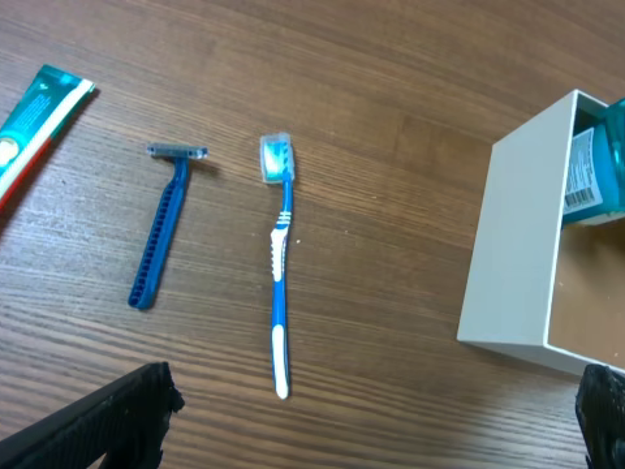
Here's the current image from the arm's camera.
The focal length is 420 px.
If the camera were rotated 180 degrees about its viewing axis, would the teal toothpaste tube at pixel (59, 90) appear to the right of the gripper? Yes.
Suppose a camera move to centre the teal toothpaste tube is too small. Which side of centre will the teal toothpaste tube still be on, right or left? Left.
